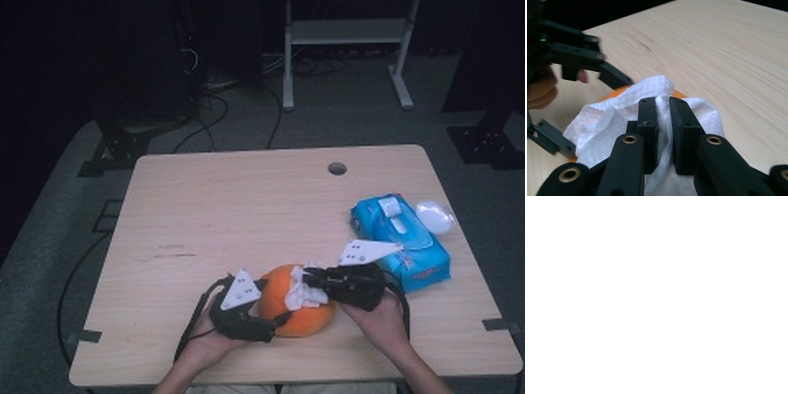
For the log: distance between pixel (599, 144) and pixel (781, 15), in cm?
about 51.3 cm
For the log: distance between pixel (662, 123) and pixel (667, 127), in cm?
about 0.4 cm
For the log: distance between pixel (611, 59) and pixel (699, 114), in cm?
about 27.9 cm
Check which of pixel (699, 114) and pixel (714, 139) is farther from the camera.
pixel (699, 114)
